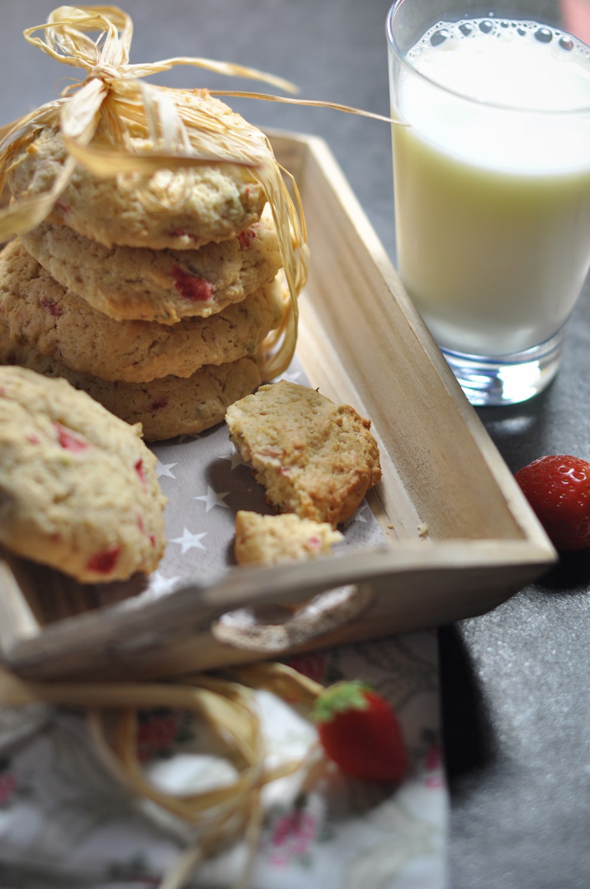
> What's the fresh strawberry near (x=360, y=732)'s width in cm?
2.0
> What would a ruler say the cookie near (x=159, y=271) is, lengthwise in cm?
7.3
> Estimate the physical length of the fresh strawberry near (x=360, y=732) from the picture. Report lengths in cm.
3.0
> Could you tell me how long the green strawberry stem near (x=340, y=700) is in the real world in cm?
1.7
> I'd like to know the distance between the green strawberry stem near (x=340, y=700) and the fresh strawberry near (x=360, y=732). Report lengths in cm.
1.0
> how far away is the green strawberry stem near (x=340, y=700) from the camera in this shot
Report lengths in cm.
33.1
